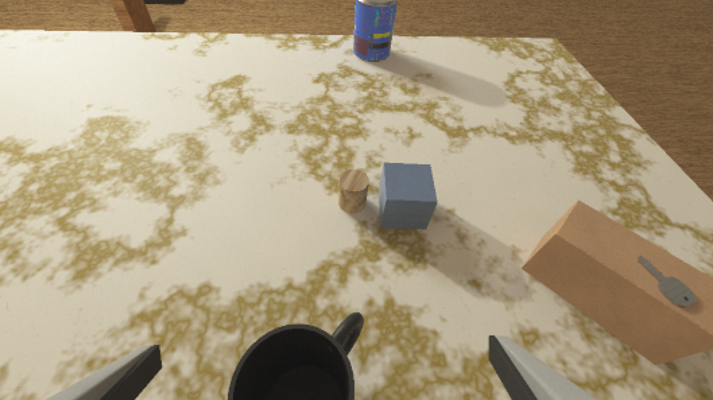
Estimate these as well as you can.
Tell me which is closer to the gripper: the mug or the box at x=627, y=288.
mug
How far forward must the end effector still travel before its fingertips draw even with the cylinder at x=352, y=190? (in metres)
0.279
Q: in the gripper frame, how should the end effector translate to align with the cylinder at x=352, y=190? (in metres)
right by 0.003, up by 0.007
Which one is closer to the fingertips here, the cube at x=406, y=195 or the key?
cube
